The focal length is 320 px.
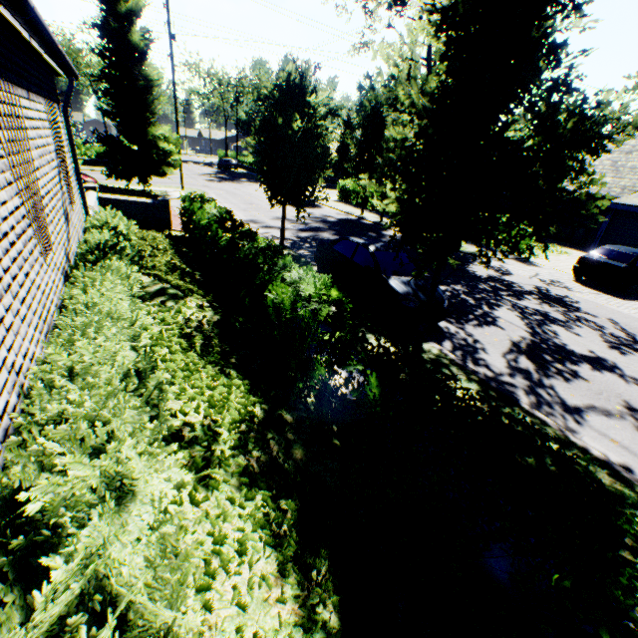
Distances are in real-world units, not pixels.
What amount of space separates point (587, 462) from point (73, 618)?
11.9ft

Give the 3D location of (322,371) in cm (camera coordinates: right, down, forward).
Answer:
(5, 72, 440)

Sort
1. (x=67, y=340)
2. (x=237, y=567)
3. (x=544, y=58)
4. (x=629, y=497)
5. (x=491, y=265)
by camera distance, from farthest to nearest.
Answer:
(x=491, y=265) > (x=544, y=58) > (x=629, y=497) > (x=67, y=340) > (x=237, y=567)

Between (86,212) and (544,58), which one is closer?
(544,58)

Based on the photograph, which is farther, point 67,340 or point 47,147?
point 47,147

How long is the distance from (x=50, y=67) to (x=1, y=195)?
17.5ft

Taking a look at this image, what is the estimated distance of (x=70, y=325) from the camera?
11.7 ft

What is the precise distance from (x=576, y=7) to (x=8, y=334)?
7.29 metres

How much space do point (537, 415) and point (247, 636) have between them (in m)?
5.72

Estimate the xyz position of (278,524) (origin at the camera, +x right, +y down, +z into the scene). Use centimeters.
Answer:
(-39, 199, 309)

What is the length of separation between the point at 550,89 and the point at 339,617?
7.80 meters

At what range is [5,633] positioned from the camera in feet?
4.78

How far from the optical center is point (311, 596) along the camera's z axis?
2.70m

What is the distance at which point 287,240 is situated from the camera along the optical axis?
15.3 meters

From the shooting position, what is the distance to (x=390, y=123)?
19.7 feet

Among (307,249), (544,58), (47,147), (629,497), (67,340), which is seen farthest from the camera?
(307,249)

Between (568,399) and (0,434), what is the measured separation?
27.9ft

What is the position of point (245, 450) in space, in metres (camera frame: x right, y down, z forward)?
(-0.88, 1.57, 3.83)

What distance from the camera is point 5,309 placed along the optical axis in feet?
8.41

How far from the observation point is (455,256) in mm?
16109

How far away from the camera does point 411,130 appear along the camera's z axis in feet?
19.1

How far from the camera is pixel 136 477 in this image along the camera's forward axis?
7.00 ft

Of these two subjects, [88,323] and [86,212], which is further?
[86,212]
